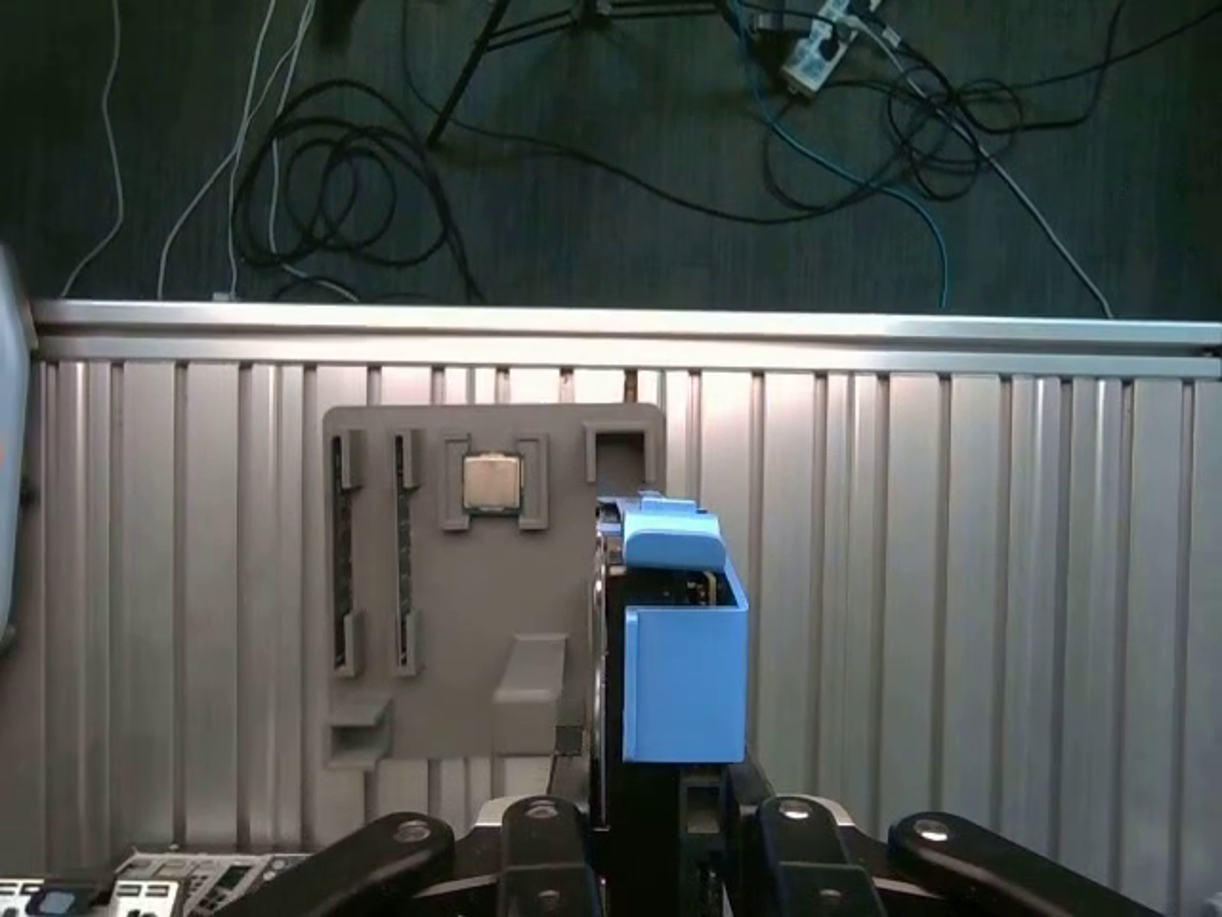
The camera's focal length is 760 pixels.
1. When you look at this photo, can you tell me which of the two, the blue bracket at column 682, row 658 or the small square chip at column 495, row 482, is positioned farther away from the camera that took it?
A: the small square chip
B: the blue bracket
A
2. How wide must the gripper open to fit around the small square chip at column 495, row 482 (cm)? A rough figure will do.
3 centimeters.
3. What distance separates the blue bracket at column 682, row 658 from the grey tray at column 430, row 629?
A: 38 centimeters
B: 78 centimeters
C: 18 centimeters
A
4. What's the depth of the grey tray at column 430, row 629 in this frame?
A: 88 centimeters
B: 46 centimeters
B
